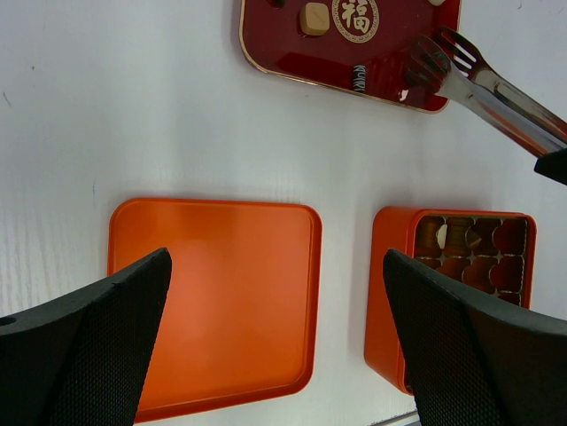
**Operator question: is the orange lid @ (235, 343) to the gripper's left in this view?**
Yes

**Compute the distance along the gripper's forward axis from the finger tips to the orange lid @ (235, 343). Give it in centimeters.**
3.2 cm

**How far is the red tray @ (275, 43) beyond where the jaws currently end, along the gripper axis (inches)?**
9.4 in

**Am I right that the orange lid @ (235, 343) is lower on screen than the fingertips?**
Yes

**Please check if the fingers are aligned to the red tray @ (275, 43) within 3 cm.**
Yes

